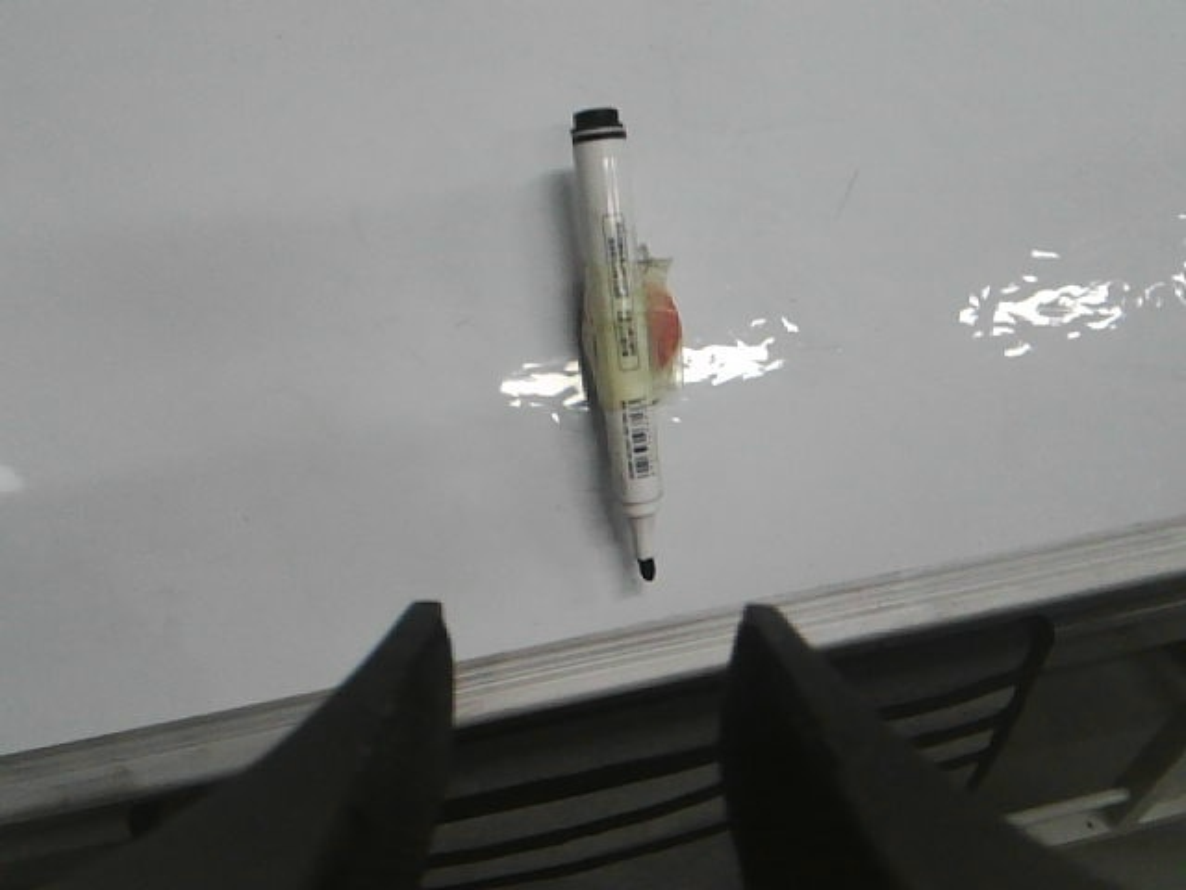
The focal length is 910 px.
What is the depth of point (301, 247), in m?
0.268
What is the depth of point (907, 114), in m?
0.289
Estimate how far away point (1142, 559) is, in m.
0.319
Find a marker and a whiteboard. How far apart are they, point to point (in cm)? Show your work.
Marker: pixel (616, 332), depth ≈ 25.9 cm
Whiteboard: pixel (293, 418), depth ≈ 27.4 cm
Difference across the image ≈ 9.9 cm
Depth difference = 27.4 − 25.9 = 1.5 cm
Distance = √(difference across the image² + depth difference²) = √(9.9² + 1.5²) = 10.0 cm
